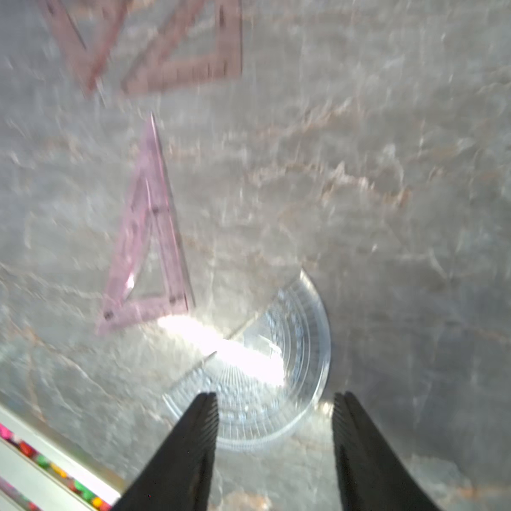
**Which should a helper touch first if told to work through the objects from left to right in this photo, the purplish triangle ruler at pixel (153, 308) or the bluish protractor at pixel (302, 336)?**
the purplish triangle ruler

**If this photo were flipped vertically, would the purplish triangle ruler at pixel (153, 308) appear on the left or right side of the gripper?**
left

